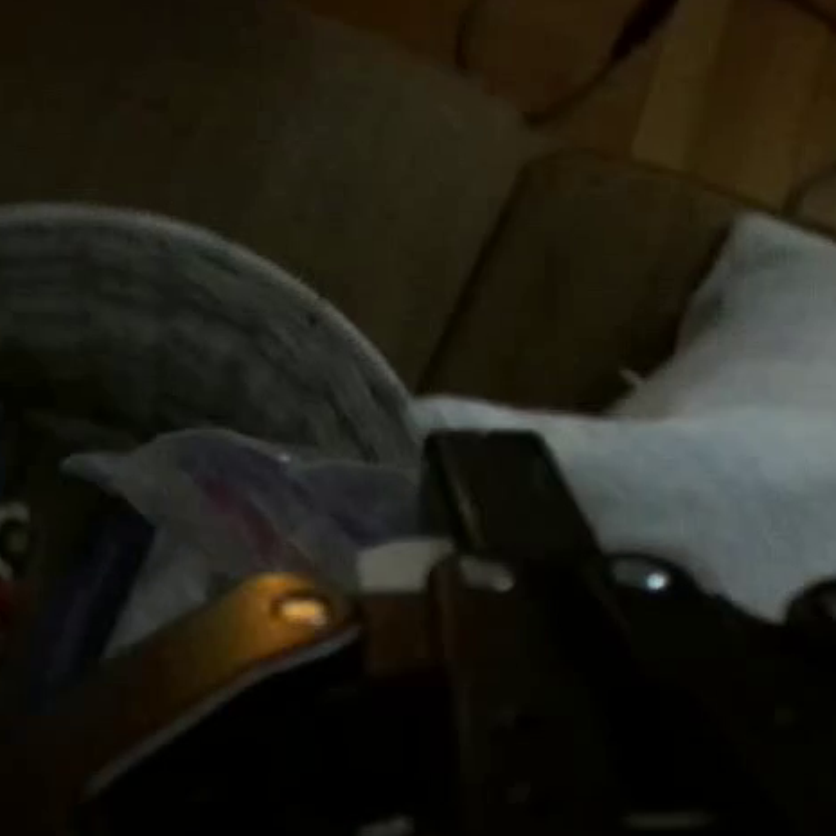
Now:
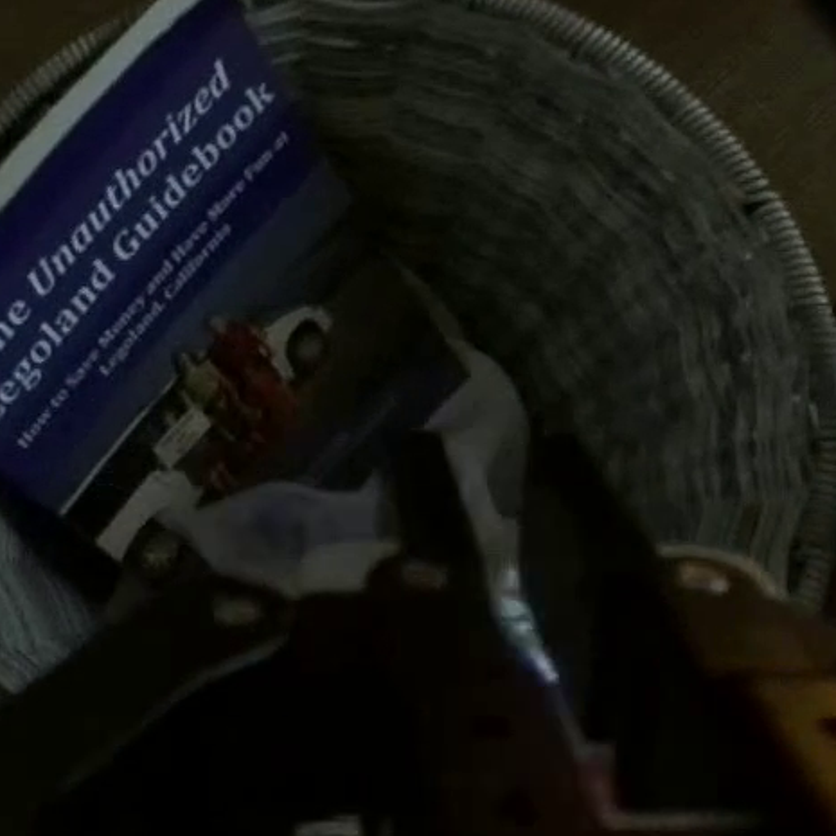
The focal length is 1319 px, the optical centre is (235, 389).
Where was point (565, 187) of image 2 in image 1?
[175, 332]
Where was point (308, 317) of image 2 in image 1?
[5, 516]
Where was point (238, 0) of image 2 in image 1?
out of view
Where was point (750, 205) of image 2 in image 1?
[314, 317]
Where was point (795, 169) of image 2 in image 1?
[387, 192]
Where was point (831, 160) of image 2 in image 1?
[413, 173]
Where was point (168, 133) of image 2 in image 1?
out of view
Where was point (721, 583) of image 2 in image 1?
on the gripper
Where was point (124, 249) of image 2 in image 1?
out of view
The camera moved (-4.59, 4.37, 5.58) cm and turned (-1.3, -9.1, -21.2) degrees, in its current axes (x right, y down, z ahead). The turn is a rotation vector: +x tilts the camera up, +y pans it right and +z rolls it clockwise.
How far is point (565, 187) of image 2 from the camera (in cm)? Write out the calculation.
Match in image 1: (175, 332)
Lens distortion: small
Corrected for the turn = (175, 332) rotated by (1.3, 9.1, 21.2) degrees = (411, 323)
Parallax in x = 411 - 565 = -154 px
Pixels from centre = 411 - 235 = 176 px
Depth = (focal length * move right - pixels from centre * move ahead) / parallax = (1319 * (-4.59) - 176 * 5.58) / (-154) = (-6054.21 - 982.08) / (-154) = -7036.29 / (-154) = 45.7 cm
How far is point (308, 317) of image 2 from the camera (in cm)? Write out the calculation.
Match in image 1: (5, 516)
Lens distortion: small
Corrected for the turn = (5, 516) rotated by (1.3, 9.1, 21.2) degrees = (188, 432)
Parallax in x = 188 - 308 = -120 px
Pixels from centre = 188 - 235 = -47 px
Depth = (focal length * move right - pixels from centre * move ahead) / parallax = (1319 * (-4.59) - (-47) * 5.58) / (-120) = (-6054.21 - (-262.26)) / (-120) = -5791.95 / (-120) = 48.3 cm
